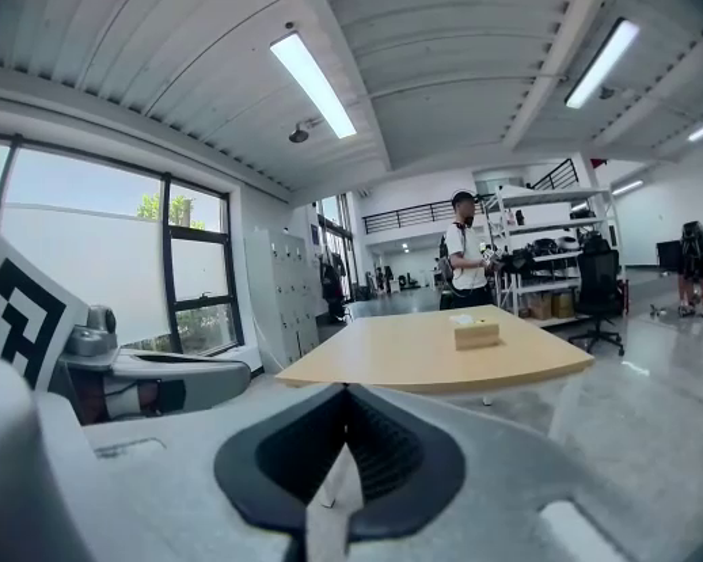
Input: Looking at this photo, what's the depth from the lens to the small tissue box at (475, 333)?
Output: It's about 615 millimetres away.
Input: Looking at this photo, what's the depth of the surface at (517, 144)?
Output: It's about 2259 millimetres away.
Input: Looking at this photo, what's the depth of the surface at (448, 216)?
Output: It's about 4621 millimetres away.
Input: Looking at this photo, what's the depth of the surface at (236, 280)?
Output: It's about 2500 millimetres away.
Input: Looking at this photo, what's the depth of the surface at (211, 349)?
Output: It's about 2140 millimetres away.
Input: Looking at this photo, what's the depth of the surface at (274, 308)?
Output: It's about 2302 millimetres away.
